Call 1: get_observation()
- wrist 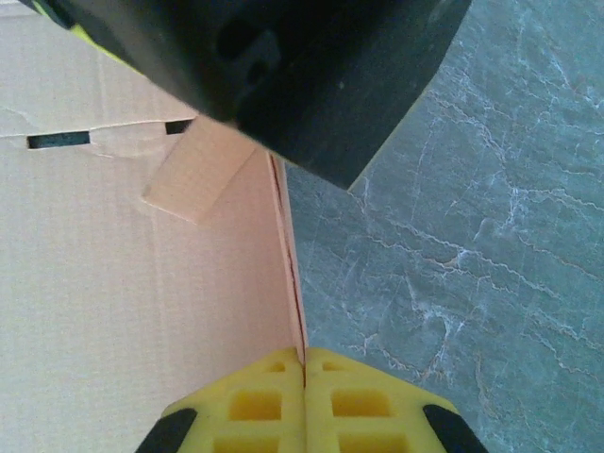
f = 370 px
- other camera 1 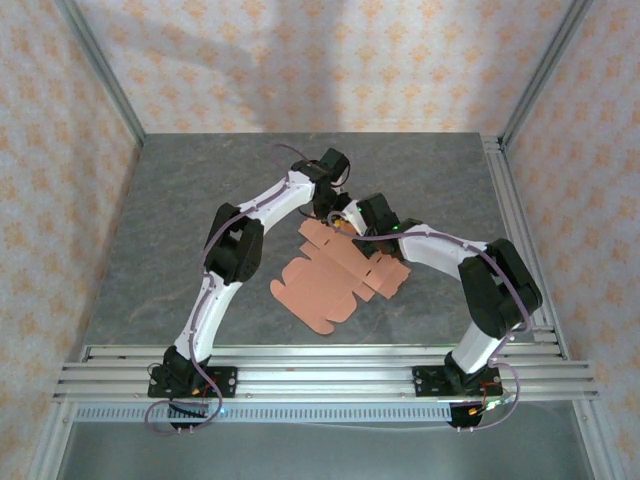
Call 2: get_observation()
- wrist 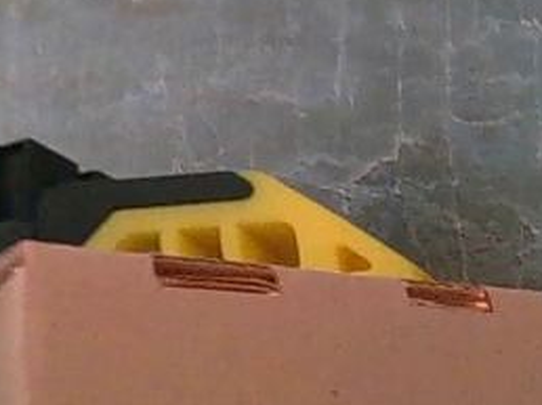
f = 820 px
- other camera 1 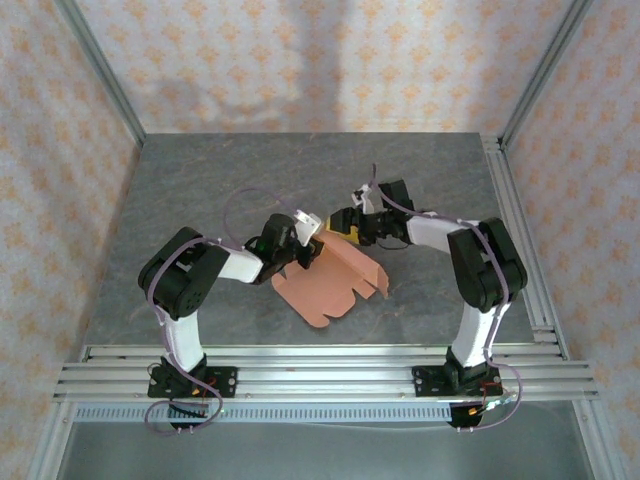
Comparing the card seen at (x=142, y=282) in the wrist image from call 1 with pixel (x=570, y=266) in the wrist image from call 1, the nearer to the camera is the card seen at (x=142, y=282) in the wrist image from call 1.
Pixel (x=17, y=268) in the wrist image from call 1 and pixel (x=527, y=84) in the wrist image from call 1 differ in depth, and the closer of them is pixel (x=17, y=268) in the wrist image from call 1.
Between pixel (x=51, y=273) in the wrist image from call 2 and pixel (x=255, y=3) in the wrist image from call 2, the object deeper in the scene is pixel (x=255, y=3) in the wrist image from call 2.
